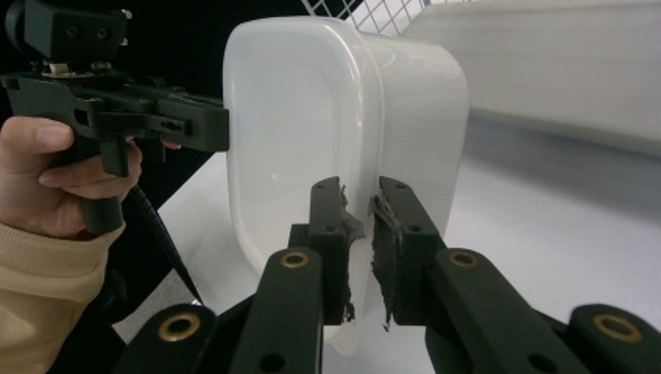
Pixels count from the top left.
1. How far would I have to move to get from the container at 343,117 to the surface at 94,256 in a straight line in centimeters? Tell me briefly.
Somewhere around 26.8cm.
2. Looking at this photo, is the container at 343,117 farther from the camera than the surface at 17,317? Return a boolean.
false
3. what depth is the surface at 47,243 at
In centimeters, please. Answer in a sentence.
That's 24.7cm.
